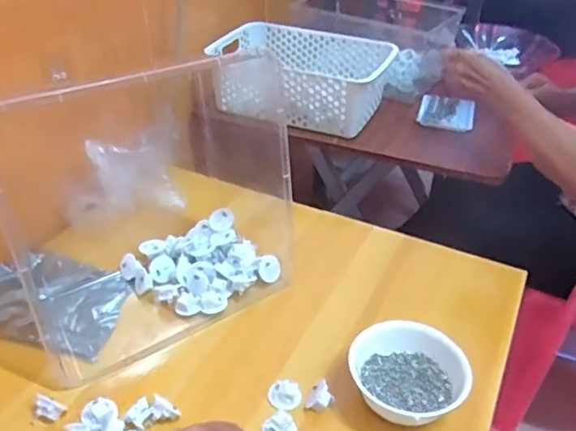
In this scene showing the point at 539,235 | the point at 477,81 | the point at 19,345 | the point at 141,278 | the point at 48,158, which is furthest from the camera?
the point at 539,235

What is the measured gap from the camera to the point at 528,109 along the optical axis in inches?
31.53

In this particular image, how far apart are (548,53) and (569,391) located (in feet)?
2.419

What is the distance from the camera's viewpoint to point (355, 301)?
691mm

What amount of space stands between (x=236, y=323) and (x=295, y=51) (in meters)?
0.645

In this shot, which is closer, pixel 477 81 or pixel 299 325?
pixel 299 325

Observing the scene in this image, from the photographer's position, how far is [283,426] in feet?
1.787

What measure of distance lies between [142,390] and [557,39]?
4.788 feet

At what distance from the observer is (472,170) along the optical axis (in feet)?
2.963

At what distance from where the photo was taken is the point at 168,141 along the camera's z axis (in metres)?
0.895

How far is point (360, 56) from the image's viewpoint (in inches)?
42.30

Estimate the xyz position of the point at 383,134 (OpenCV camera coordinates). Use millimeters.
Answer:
(170, -145, 1025)

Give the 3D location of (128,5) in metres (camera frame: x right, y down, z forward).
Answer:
(-0.227, -0.300, 0.820)

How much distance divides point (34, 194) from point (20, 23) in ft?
0.707

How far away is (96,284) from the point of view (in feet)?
2.329

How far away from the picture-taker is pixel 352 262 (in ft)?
2.445

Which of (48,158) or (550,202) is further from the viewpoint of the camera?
(550,202)

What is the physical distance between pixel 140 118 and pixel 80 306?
353 millimetres

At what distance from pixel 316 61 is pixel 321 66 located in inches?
0.53

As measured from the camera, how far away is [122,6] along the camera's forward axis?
805 mm

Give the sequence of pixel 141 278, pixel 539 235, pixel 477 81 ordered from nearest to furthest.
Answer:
pixel 141 278
pixel 477 81
pixel 539 235

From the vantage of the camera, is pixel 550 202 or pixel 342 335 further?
pixel 550 202

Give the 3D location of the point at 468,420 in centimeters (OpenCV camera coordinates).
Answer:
(17.7, 20.1, 56.4)
